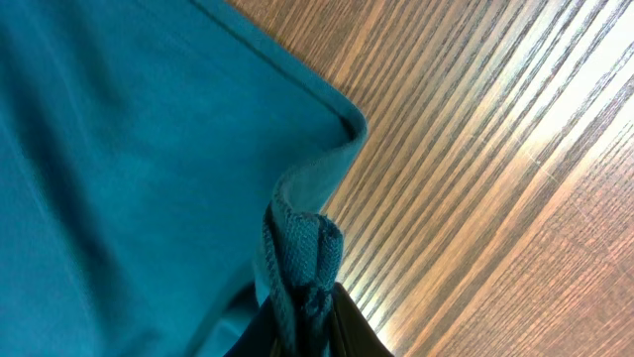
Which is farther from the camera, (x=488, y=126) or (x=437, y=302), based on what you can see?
(x=437, y=302)

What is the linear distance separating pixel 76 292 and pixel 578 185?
321mm

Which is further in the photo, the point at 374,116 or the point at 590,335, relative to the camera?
the point at 590,335

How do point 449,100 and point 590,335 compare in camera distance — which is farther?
point 590,335

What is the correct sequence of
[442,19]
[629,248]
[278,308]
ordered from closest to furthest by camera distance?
[278,308] < [442,19] < [629,248]

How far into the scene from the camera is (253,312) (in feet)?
0.689

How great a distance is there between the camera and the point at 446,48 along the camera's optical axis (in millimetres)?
165

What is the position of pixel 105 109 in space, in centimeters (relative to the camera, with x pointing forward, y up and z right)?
(18.5, 3.9, -12.1)

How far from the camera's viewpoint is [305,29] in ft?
0.550

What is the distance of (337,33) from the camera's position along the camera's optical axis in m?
0.167

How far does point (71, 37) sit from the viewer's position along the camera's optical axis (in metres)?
0.176

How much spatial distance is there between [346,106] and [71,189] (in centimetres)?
17.8

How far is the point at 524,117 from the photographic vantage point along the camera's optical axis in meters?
0.171

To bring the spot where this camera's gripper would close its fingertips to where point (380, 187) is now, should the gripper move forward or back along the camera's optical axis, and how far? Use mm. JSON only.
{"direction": "forward", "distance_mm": 91}

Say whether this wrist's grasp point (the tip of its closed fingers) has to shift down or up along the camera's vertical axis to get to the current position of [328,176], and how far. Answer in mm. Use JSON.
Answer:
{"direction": "up", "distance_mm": 36}

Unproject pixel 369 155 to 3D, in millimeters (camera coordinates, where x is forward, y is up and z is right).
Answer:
(181, 12, 31)

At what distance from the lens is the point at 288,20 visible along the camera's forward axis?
0.167 m

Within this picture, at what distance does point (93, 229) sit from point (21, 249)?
0.178 feet

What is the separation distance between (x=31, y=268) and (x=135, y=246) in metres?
0.077

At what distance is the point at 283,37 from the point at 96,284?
0.202m

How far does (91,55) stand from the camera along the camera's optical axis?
0.178 metres

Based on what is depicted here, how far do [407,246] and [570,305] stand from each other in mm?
108

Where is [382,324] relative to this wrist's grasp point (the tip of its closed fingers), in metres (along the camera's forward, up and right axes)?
(0.113, -0.061, 0.045)

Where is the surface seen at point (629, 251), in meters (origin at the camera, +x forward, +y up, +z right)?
(0.185, -0.043, 0.183)

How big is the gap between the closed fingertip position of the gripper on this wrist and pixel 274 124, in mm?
112

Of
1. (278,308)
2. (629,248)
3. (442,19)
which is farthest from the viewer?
(629,248)

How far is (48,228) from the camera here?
0.678 ft
